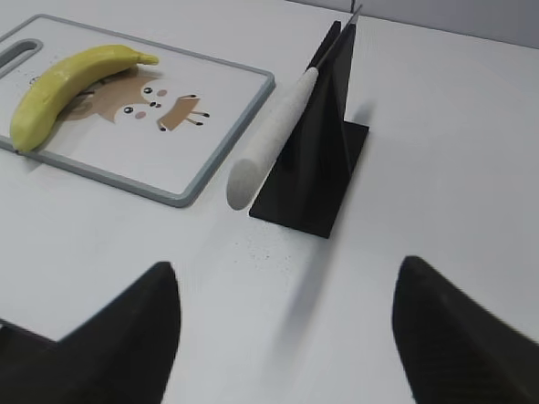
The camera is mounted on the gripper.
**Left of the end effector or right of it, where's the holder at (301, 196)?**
right

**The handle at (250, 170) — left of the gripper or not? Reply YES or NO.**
YES

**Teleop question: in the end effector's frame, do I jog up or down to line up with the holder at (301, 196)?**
down

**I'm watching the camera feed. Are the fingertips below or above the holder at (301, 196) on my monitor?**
below

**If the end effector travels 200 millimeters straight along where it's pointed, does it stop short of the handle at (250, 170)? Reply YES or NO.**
NO

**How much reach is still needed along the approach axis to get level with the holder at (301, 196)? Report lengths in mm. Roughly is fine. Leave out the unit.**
258

